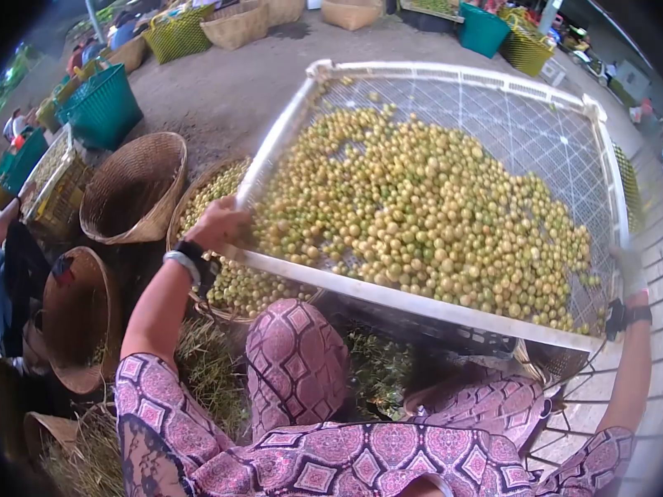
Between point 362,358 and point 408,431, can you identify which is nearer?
point 408,431

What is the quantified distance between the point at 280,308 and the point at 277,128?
42.0 centimetres

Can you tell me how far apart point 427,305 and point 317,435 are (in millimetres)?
226

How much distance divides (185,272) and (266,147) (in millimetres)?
327

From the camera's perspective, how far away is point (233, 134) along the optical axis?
1052 mm

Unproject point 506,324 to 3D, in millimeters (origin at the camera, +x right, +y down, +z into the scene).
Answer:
(253, 107, 291)

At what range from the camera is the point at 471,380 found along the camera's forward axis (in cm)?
52.5

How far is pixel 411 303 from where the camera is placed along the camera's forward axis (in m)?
0.339

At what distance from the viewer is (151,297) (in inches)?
10.49

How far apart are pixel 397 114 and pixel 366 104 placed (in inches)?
3.51

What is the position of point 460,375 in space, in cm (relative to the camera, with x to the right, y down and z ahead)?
(36.1, 35.4, 58.2)

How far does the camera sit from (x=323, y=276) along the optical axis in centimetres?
37.6

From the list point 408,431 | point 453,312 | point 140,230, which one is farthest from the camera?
point 140,230

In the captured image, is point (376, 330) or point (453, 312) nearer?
point (453, 312)

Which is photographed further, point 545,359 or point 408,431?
point 545,359

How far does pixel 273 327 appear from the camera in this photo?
1.074ft

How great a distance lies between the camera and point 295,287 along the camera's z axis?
0.611 m

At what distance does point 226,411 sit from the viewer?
56.2 cm

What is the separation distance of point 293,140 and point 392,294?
39.7cm

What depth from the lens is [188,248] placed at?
1.158 feet

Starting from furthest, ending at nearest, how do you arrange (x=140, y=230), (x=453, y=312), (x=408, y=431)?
(x=140, y=230), (x=453, y=312), (x=408, y=431)

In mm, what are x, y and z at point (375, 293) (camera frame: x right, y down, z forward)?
(63, 64, 353)

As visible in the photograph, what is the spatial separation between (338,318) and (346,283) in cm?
44.4
